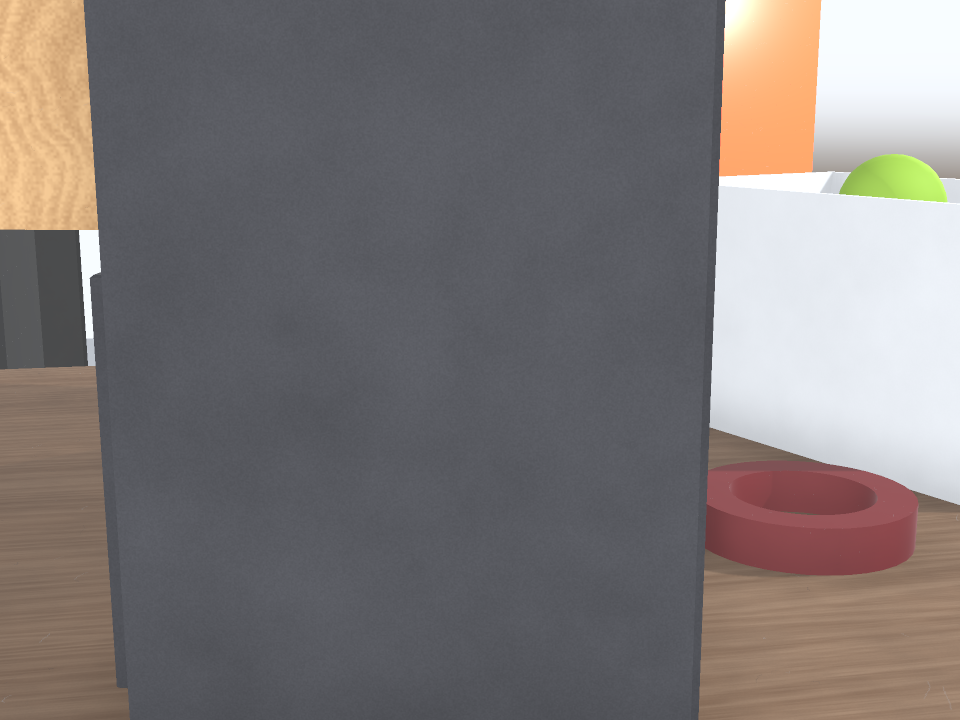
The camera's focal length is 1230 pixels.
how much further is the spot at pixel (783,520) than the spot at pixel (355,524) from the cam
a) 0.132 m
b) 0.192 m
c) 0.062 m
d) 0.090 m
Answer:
b
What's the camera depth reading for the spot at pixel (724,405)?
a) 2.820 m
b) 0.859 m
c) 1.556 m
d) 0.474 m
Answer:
b
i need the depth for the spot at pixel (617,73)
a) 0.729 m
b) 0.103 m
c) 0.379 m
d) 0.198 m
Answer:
c
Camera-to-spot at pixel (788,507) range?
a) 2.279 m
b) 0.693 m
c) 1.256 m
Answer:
b
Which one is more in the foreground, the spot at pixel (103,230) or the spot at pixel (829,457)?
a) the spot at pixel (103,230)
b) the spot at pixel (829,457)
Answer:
a
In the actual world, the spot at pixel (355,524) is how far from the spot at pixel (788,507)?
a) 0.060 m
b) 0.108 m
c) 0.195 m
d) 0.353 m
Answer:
d
